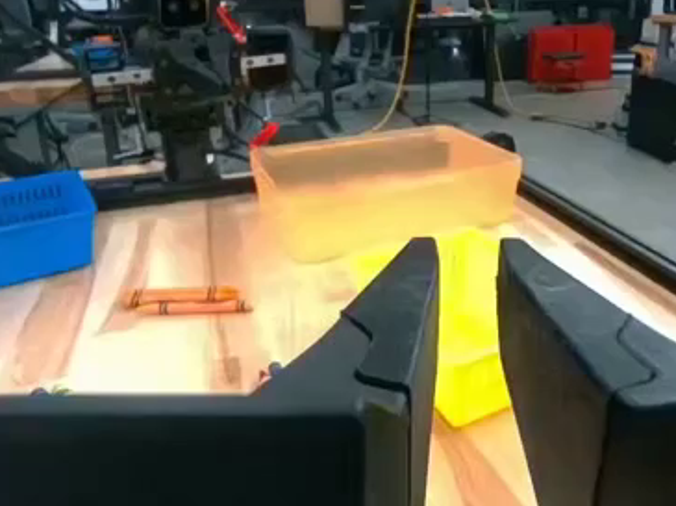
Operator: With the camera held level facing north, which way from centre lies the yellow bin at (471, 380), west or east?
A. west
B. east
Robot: B. east
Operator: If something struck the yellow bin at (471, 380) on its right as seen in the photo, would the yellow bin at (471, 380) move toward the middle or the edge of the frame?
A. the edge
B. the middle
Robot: B. the middle
